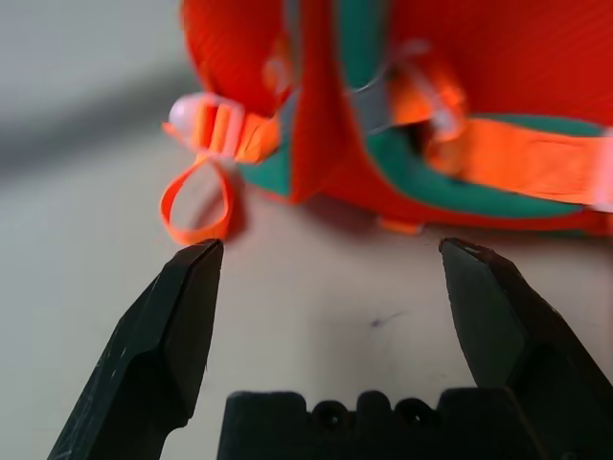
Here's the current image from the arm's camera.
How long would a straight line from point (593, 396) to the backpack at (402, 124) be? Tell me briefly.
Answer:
About 8.9cm, straight-line.
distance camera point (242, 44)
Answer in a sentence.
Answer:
It's roughly 16.6cm from the lens.
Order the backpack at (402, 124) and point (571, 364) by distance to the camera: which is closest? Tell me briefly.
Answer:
Should be point (571, 364).
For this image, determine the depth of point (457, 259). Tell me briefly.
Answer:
About 11.2cm from the camera.
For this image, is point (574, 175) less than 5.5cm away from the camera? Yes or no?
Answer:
no
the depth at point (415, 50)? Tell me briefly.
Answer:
Estimated at 12.2cm.
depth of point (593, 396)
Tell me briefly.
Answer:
Estimated at 6.4cm.
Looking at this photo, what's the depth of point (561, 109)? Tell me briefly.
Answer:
Maybe 13.5cm.
